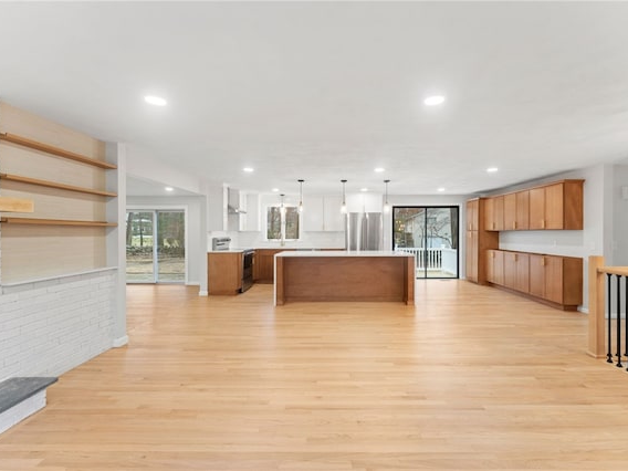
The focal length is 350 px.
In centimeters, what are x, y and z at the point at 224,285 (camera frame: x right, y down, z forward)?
(-186, 106, 738)

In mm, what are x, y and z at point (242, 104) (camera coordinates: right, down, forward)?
(-587, -1088, 2901)

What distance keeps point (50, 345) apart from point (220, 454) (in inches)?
85.4

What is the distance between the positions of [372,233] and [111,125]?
6.84 meters

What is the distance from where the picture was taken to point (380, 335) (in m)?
4.36

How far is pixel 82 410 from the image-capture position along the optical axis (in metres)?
2.65

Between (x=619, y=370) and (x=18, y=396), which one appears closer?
(x=18, y=396)

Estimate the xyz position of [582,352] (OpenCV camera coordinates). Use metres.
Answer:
(2.93, 1.27, 3.64)

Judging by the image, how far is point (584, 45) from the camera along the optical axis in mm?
1900

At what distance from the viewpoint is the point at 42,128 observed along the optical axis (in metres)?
3.33

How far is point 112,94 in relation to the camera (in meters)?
2.72

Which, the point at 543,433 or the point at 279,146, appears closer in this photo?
the point at 543,433

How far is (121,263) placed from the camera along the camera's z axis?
13.7 feet

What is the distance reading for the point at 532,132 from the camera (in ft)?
11.7

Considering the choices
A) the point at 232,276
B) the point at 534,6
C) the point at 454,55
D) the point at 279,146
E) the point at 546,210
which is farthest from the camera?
the point at 232,276

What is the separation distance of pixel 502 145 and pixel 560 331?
8.45ft

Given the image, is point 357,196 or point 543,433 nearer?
point 543,433

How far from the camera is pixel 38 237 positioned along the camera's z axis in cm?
329

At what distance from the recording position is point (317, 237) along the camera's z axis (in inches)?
379

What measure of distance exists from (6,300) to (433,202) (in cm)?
877

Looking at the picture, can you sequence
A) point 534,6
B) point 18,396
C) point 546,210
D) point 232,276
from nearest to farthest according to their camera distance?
1. point 534,6
2. point 18,396
3. point 546,210
4. point 232,276

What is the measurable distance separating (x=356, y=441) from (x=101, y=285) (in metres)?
3.24

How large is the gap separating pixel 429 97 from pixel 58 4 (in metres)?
2.34
